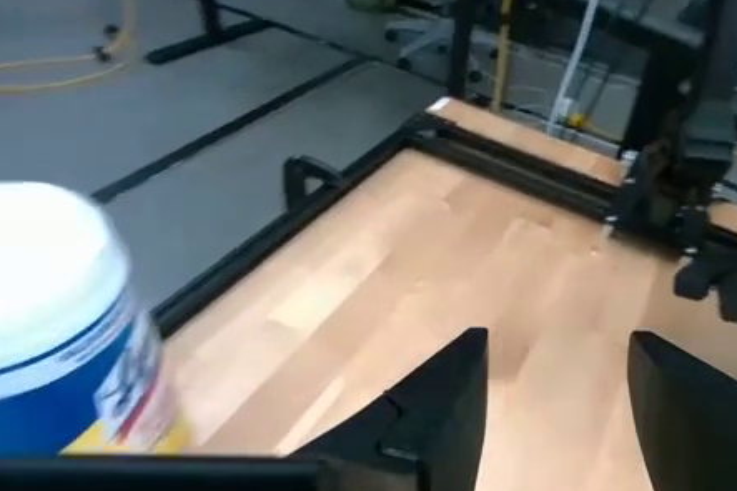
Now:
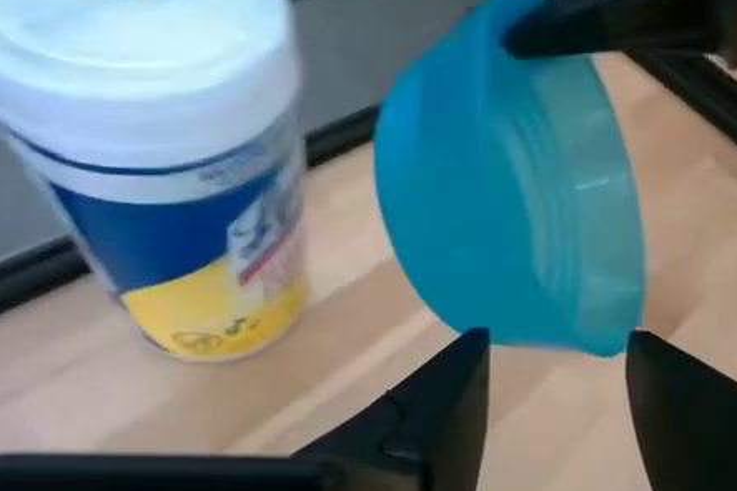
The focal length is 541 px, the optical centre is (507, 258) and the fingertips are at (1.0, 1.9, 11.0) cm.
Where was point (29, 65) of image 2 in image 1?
out of view
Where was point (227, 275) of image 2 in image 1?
[103, 437]
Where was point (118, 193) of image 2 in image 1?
out of view
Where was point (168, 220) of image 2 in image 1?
[35, 403]
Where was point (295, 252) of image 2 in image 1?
[167, 399]
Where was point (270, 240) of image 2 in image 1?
[138, 395]
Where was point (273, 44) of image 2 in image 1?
[99, 246]
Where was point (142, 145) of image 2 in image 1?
[2, 349]
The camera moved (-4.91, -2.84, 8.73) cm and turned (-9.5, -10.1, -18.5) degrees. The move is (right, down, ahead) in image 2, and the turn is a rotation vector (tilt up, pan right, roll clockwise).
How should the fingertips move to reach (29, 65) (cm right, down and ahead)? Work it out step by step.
Match in image 1: out of view, so can't triangulate
Depth by eye ≈ 16.1 cm
Right of the camera ≈ -14.4 cm
Down from the camera ≈ -5.8 cm
From the fingertips = (right, down, depth) - fingertips = (-14.4, -5.8, 16.1) - (1.0, 1.9, 11.0) = (-15.4, -7.7, 5.1) cm
Would closing now pinch that exact spot? no
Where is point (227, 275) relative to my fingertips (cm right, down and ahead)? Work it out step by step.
Match in image 1: (103, 437)
Lens distortion: small
Without the rotation = (103, 437) rotated by (9.5, 10.1, 18.5) degrees = (224, 225)
Shift in y = 225 - 275 = -50 px
Pixels from centre = 225 - 258 = -33 px
Depth = (focal length · move down - pixels from centre · move ahead) / shift = (541 · (-2.84) - (-33) · 8.73) / (-50) = (-1536.44 - (-288.09)) / (-50) = -1248.35 / (-50) = 25.0 cm
Right of the camera ≈ -13.1 cm
Down from the camera ≈ 0.8 cm
From the fingertips = (right, down, depth) - fingertips = (-13.1, 0.8, 25.0) - (1.0, 1.9, 11.0) = (-14.1, -1.1, 14.0) cm
Would closing now pinch that exact spot? no
